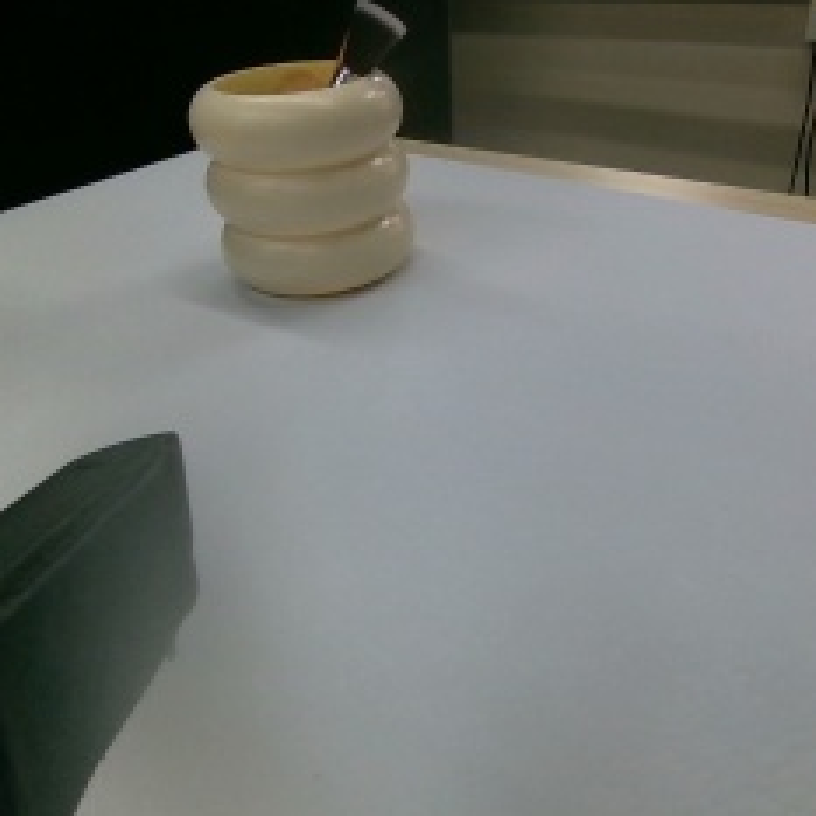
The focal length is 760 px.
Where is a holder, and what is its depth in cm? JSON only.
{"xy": [295, 173], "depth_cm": 35.0}
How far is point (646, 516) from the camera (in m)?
0.242
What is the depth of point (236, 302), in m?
0.389
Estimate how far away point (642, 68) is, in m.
1.482
